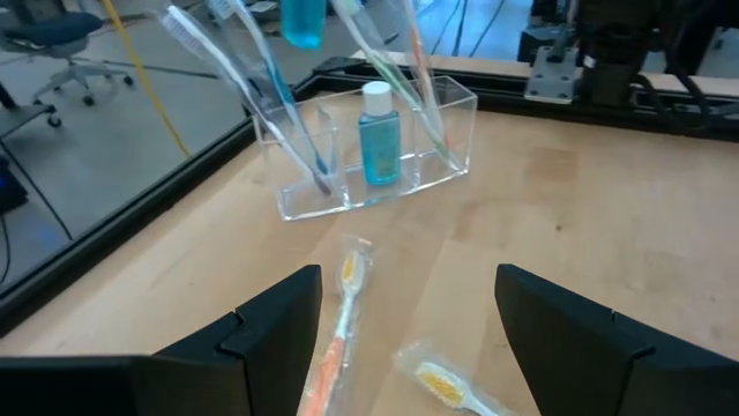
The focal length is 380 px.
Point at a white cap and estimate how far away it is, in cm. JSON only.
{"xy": [375, 90], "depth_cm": 29.6}
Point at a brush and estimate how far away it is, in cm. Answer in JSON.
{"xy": [440, 380], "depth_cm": 20.3}
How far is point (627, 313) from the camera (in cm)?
23.7
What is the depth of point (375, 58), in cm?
32.2
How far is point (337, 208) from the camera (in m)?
0.334
